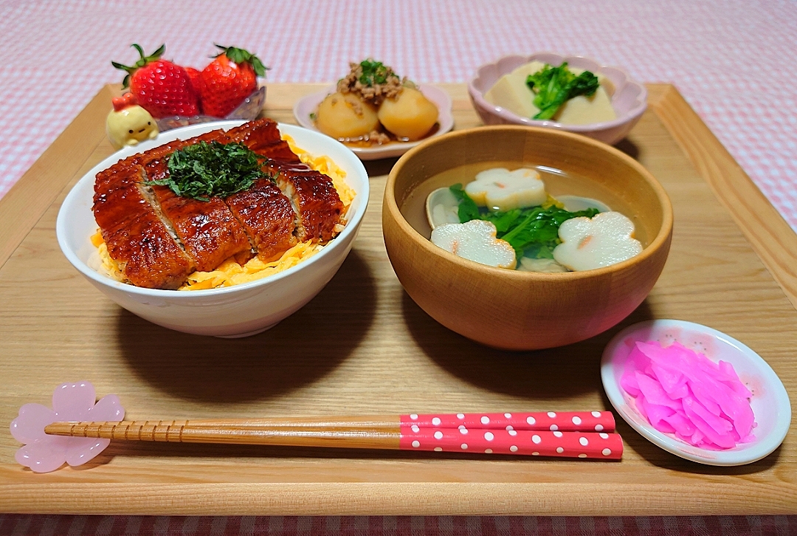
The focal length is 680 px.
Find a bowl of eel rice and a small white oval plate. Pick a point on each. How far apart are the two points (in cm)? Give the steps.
Bowl of eel rice: at (213, 229), depth ~ 30.1 cm
Small white oval plate: at (715, 350), depth ~ 29.2 cm
Difference across the image ~ 22.5 cm
Depth difference = 30.1 - 29.2 = 0.9 cm
Distance = sqrt(difference across the image**2 + depth difference**2) = sqrt(22.5**2 + 0.9**2) = 22.5 cm
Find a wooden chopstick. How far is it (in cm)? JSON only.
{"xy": [356, 435], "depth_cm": 26.4}
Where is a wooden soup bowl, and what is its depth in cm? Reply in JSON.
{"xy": [523, 291], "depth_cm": 25.3}
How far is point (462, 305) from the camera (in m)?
0.269
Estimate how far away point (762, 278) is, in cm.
34.7
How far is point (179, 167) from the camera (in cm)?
32.2
